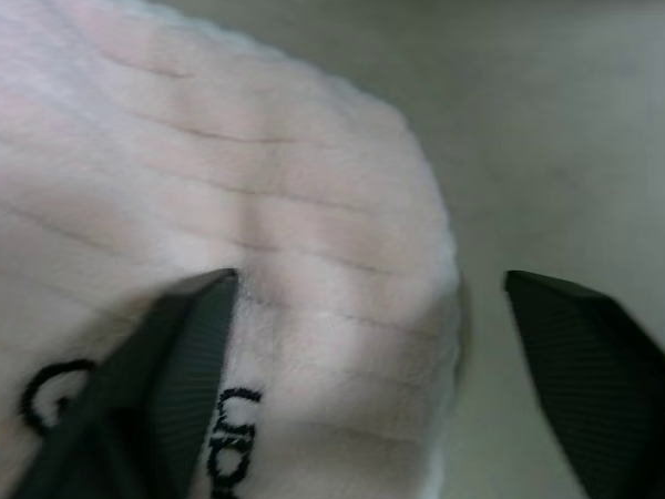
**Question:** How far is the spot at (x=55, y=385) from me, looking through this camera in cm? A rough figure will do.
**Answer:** 8

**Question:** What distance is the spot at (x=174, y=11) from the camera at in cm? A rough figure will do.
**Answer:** 12

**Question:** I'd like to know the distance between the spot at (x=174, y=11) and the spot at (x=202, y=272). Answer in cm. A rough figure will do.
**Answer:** 7

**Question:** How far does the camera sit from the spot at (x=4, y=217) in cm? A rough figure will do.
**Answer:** 8

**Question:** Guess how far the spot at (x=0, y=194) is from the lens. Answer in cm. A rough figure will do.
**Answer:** 8

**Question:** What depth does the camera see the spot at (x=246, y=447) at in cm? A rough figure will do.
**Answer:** 9

